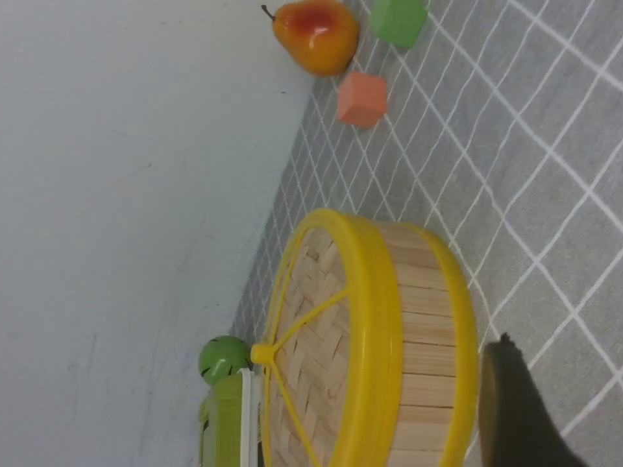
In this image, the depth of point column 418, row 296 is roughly 0.362 m.
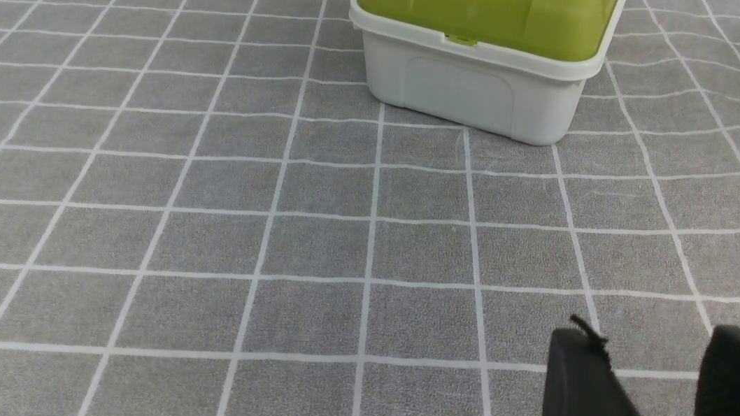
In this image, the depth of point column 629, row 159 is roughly 0.379 m.
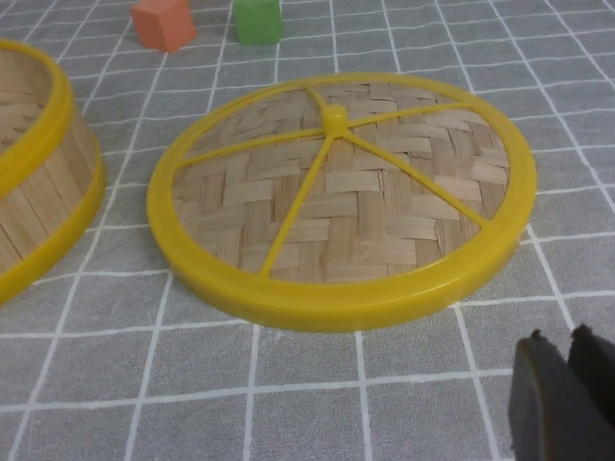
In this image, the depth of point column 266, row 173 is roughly 0.322 m.
